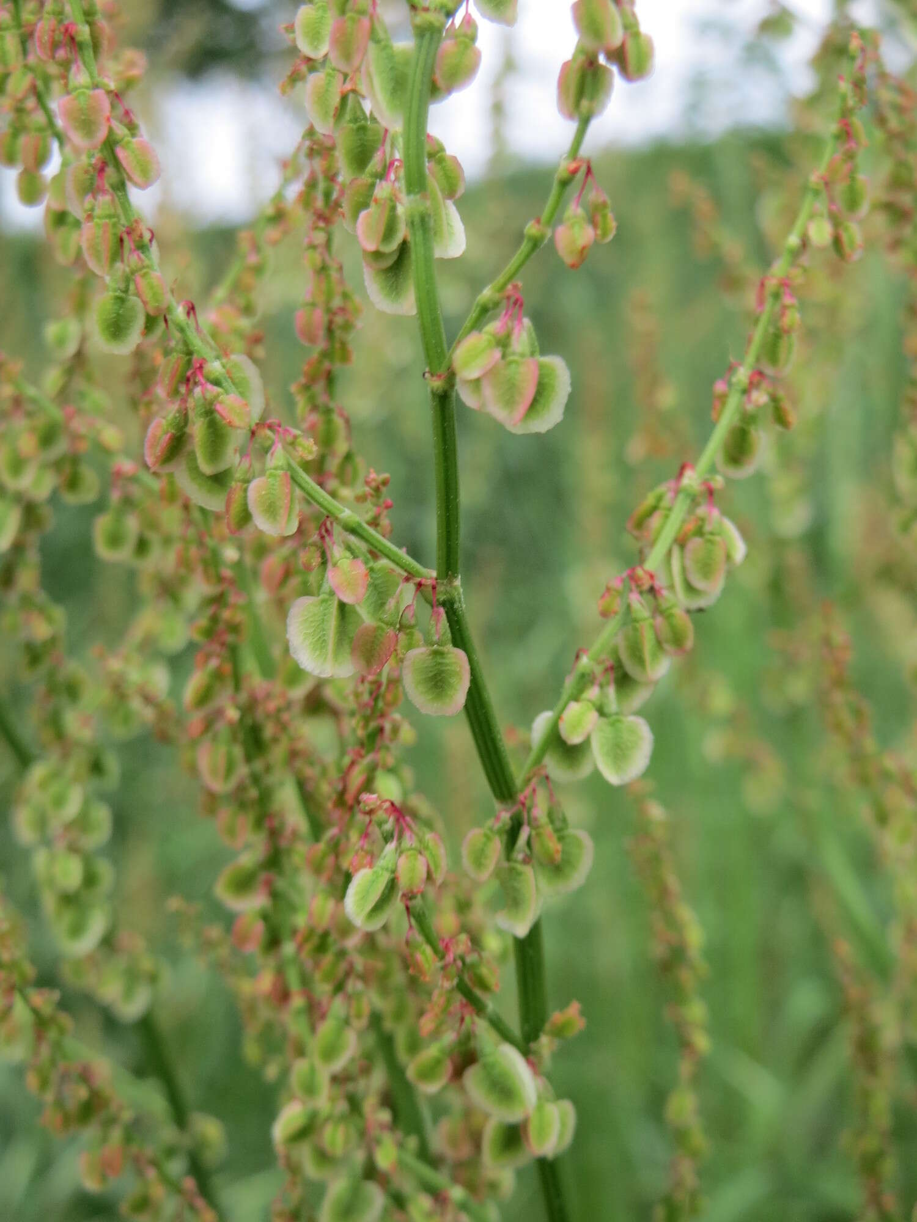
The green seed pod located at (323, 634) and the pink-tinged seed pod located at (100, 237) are 2 cm apart.
